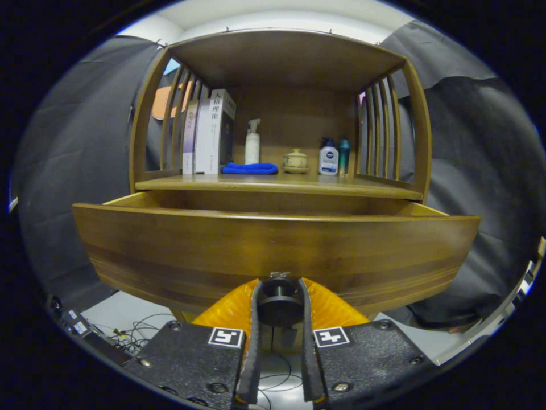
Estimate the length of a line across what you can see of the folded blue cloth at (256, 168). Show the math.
Physical size ≈ 14.0 cm
Edge pixels: (223, 167), (277, 169)
Size in pixels = √((277 - 223)² + (169 - 167)²) = 54 px
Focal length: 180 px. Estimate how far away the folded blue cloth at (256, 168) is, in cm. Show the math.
Distance from the camera = focal length × physical size / size in pixels = 180 × 14.0 / 54 = 46.7 cm
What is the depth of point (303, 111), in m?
0.540
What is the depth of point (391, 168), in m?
0.410
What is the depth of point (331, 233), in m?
0.133
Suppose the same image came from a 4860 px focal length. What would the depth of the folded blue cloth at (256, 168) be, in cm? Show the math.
Distance from the camera = focal length × physical size / size in pixels = 4860 × 14.0 / 54 = 1260.0 cm
